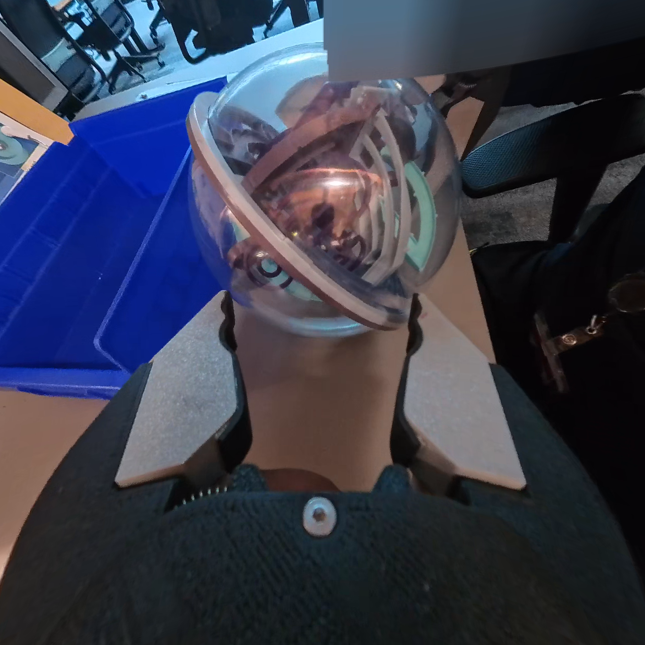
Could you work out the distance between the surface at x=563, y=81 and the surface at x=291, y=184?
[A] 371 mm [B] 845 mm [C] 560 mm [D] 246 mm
A
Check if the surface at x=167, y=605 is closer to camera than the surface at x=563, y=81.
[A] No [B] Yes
B
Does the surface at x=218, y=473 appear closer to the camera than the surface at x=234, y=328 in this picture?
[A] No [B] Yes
B
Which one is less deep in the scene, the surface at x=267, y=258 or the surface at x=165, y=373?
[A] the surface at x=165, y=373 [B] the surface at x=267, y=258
A
